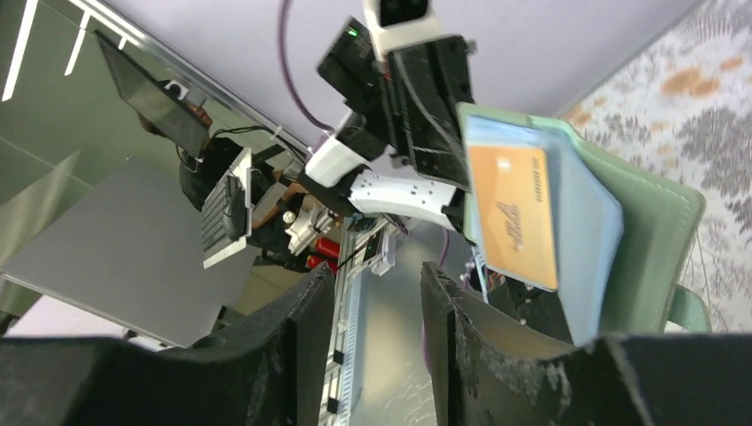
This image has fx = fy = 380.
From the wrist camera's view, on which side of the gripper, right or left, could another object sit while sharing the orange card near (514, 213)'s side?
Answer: right
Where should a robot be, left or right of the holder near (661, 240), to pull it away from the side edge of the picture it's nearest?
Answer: left
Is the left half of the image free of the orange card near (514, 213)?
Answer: yes
